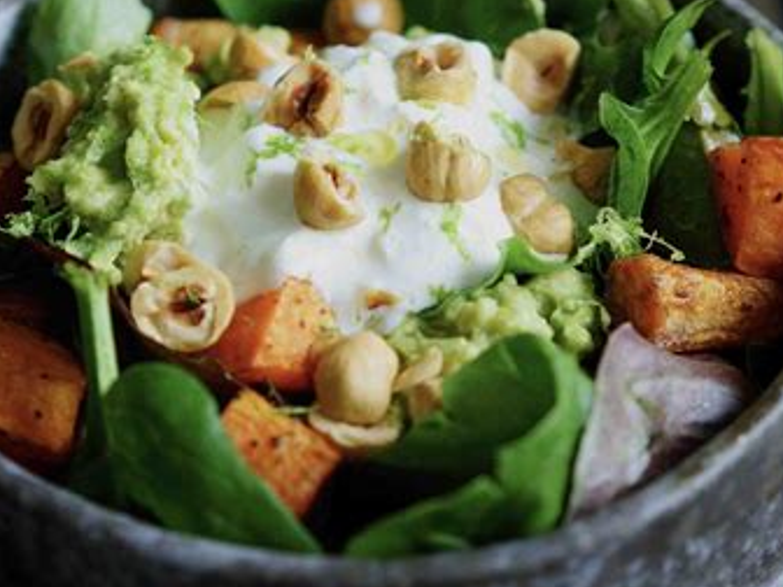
| point-to-point distance the white creamy cheese @ column 376, row 159–the roasted hazelnut @ column 178, row 296 | 0.043 m |
| width across the white creamy cheese @ column 376, row 159 | 0.063 m |
| Euclidean the salad @ column 369, row 220–the roasted sweet potato cube @ column 697, row 303 | 0.055 m |
| width across the roasted hazelnut @ column 178, row 296 | 0.015 m |
